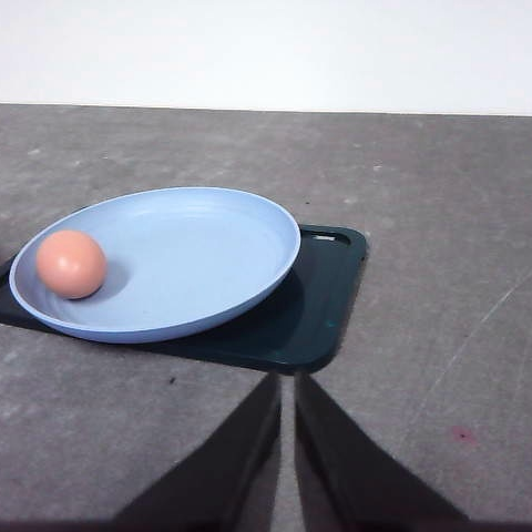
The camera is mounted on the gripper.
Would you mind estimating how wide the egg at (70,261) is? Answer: Approximately 2in.
